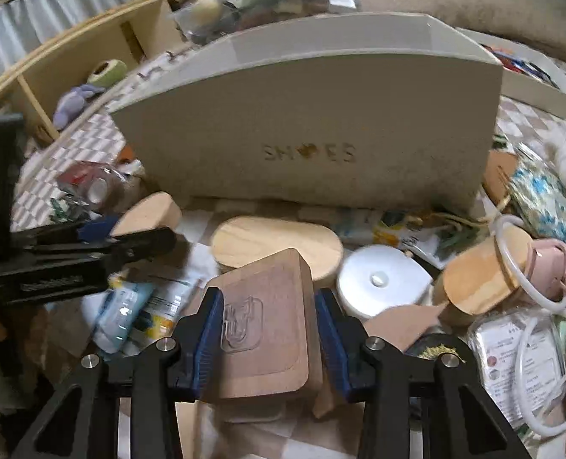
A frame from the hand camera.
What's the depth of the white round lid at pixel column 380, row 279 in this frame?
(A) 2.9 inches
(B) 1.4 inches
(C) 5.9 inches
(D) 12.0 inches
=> C
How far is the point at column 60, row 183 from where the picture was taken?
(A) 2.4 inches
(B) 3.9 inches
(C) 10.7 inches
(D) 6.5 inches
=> C
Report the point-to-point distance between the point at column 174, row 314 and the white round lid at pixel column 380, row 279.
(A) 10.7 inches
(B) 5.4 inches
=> B
